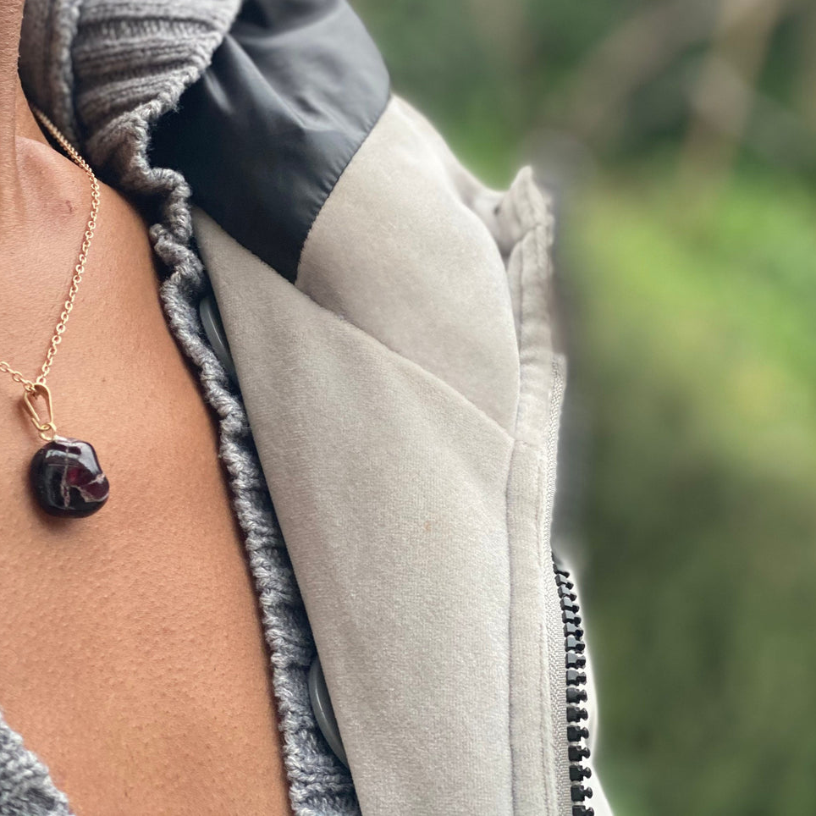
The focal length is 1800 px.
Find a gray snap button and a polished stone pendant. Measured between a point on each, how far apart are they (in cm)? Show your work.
Gray snap button: pixel (325, 711), depth: about 38.1 cm
Polished stone pendant: pixel (68, 478), depth: about 36.6 cm
Offset across the image: about 7.2 cm
Depth offset = 38.1 - 36.6 = 1.5 cm
Distance = sqrt(offset across the image^2 + depth offset^2) = sqrt(7.2^2 + 1.5^2) = 7.4 cm
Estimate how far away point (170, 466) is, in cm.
39.1
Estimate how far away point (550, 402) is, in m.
0.412
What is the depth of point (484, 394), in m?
0.405
